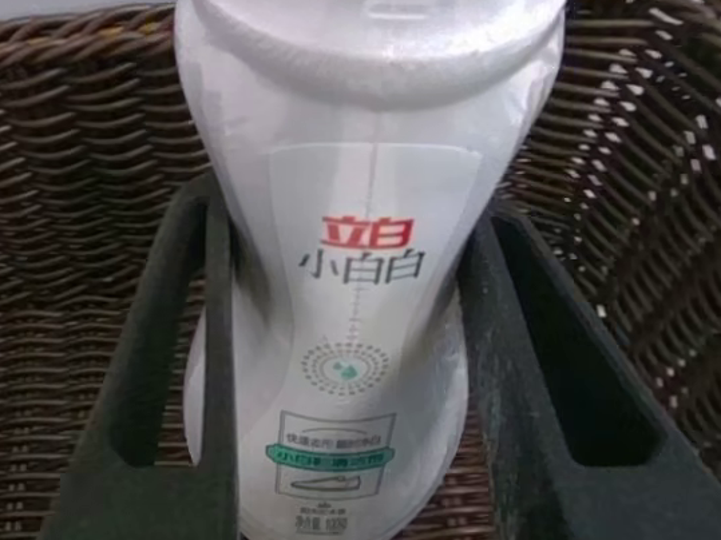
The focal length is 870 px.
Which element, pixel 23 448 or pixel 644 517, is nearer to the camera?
pixel 644 517

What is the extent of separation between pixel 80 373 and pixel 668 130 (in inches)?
7.57

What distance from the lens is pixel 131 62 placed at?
0.227 meters

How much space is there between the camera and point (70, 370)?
279 mm

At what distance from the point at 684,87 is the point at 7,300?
22.2 cm

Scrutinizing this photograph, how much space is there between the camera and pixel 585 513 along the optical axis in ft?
0.309

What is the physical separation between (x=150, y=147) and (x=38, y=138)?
3.3cm

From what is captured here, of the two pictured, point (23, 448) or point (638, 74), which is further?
point (23, 448)

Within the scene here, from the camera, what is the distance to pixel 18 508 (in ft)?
0.836

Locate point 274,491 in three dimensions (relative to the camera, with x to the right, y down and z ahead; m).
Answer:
(-0.016, 0.041, 0.162)

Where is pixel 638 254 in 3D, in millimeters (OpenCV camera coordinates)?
(78, -5, 254)

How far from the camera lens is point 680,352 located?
237 millimetres

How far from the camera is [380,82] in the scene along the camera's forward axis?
0.345 feet

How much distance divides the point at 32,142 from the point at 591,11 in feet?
0.525

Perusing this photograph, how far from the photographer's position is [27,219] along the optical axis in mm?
266

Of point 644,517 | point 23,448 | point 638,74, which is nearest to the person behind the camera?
point 644,517

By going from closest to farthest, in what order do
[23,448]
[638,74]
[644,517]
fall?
[644,517] → [638,74] → [23,448]

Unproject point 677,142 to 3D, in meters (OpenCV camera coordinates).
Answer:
(0.082, -0.034, 0.233)

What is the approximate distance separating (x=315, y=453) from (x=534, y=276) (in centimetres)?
5.1

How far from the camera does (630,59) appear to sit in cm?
23.8

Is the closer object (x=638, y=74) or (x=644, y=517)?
(x=644, y=517)

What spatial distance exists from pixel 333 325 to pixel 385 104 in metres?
0.041

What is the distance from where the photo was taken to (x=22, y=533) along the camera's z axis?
0.819ft
